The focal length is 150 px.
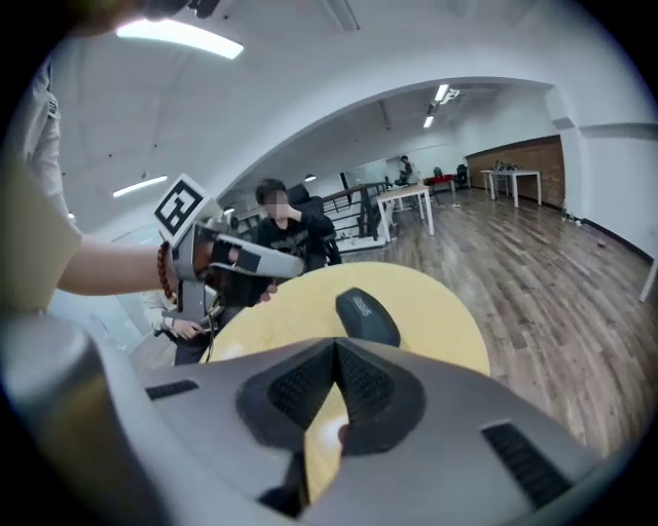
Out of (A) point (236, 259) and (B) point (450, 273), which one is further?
(B) point (450, 273)

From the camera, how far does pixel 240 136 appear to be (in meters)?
2.249

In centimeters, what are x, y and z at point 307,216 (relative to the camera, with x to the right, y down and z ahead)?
(-16.4, -28.6, 95.8)

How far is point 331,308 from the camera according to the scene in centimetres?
33.7

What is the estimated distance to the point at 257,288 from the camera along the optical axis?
0.189m

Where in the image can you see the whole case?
(365, 313)

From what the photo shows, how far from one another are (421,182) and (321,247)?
18.781 ft

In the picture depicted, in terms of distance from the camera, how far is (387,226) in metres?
2.431

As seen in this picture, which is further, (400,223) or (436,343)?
(400,223)

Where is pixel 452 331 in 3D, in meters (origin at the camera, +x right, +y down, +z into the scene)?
(0.177, 0.105, 0.186)

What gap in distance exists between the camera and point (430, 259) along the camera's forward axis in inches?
64.11

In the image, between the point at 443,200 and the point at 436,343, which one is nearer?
the point at 436,343

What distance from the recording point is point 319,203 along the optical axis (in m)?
1.313

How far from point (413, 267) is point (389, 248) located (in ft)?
2.435

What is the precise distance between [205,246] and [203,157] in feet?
15.300

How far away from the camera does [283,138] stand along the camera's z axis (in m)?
2.159

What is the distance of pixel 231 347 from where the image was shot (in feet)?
0.978

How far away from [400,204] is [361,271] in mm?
4662
